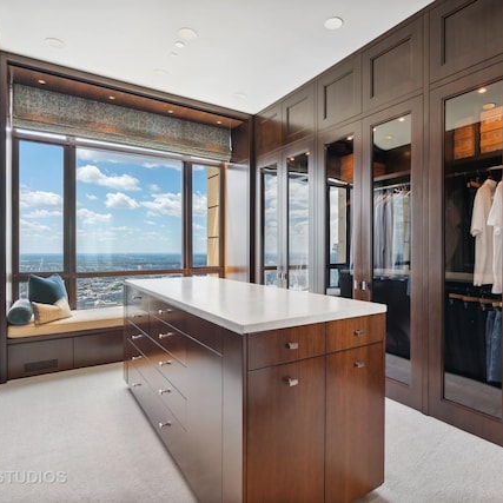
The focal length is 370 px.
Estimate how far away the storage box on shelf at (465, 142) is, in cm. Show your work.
Endpoints: (464, 125), (464, 158)
Actual span ≈ 23.3 cm
Span in the image = 158 - 125 = 33 px
Depth = focal length * actual span / span in the image = 370 * 23.3 / 33 = 261.2 cm
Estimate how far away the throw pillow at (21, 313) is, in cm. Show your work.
Endpoints: (6, 315), (33, 314)
Actual span ≈ 26.5 cm
Span in the image = sqrt((33 - 6)^2 + (315 - 314)^2) = 27 px
Depth = focal length * actual span / span in the image = 370 * 26.5 / 27 = 363.1 cm
